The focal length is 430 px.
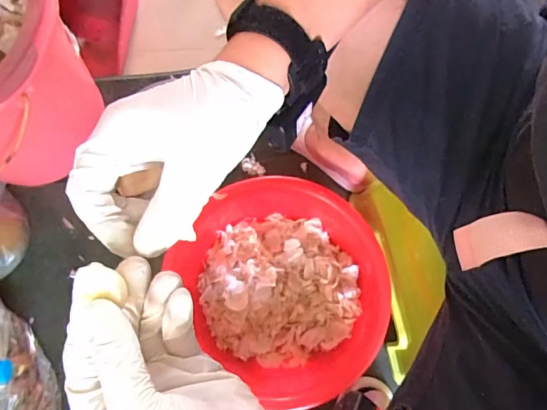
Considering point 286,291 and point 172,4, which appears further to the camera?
point 172,4

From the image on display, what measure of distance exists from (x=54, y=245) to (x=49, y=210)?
0.07 meters

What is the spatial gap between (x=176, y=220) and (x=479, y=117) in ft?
0.98

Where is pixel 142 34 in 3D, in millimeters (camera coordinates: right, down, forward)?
(-290, -377, 957)

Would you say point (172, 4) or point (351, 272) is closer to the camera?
point (351, 272)

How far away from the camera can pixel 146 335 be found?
248 millimetres

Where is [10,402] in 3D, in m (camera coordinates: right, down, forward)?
(-0.408, 0.306, 0.665)

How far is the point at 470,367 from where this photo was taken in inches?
14.52

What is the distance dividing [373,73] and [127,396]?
0.33 m

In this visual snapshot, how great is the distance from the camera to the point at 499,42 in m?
0.38

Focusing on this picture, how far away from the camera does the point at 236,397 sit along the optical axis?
0.23 m

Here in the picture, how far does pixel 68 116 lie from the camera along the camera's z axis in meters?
0.77

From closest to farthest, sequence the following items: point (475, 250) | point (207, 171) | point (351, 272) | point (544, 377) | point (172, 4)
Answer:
1. point (207, 171)
2. point (475, 250)
3. point (544, 377)
4. point (351, 272)
5. point (172, 4)

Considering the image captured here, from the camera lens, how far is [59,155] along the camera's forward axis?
781 mm

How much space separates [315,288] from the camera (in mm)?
743

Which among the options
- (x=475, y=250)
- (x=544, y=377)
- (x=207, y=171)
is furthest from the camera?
(x=544, y=377)

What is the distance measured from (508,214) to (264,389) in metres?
0.47

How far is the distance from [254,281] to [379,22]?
48.3cm

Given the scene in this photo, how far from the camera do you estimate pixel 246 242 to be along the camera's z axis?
2.464ft

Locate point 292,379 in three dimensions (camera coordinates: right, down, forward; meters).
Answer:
(0.029, 0.269, 0.658)

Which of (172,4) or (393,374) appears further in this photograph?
(172,4)

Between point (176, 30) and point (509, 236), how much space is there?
875 millimetres

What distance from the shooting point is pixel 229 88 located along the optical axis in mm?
252
